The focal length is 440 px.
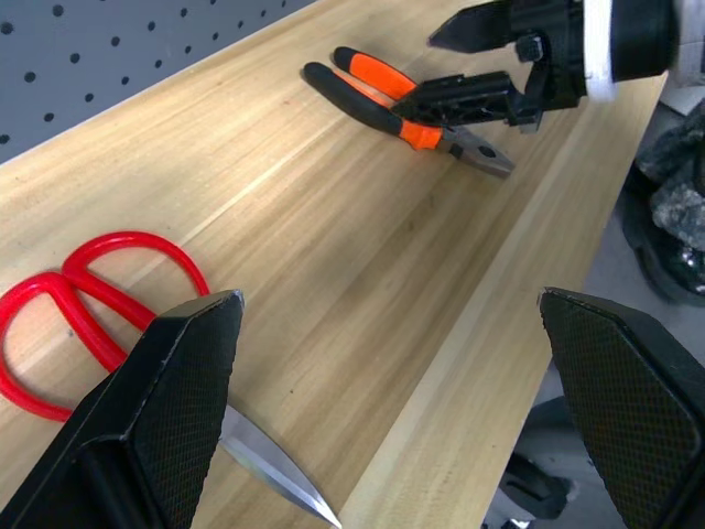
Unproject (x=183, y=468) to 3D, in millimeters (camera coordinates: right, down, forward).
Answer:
(-27, 33, 69)

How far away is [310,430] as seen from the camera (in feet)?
0.65

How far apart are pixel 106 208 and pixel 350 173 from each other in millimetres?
141

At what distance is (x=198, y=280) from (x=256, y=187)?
6.9cm

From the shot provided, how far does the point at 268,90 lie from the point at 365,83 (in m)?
0.07

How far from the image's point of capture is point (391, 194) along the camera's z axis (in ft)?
0.91

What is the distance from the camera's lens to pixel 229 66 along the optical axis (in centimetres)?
30.0

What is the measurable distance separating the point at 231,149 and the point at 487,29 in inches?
6.69

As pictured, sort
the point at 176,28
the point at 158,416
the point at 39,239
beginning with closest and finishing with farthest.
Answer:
the point at 158,416 < the point at 39,239 < the point at 176,28

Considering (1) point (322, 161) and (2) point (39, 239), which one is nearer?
(2) point (39, 239)

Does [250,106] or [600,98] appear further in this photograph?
[250,106]

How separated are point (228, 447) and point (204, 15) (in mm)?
271

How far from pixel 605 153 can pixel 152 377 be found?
39.2 cm

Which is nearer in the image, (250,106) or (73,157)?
(73,157)

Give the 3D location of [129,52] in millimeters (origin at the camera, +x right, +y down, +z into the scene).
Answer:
(-135, -130, 259)

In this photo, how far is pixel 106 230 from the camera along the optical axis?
0.22 meters

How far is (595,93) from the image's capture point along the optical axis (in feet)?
0.75

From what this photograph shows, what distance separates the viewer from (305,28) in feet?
1.12

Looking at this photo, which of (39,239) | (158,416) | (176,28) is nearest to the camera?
(158,416)

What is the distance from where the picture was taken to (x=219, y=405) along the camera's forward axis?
0.09m

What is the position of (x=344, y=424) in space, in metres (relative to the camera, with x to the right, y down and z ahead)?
(-0.004, 0.075, 0.204)

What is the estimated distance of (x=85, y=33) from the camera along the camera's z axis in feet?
0.76

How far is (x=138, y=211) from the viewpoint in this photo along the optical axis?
22.8cm
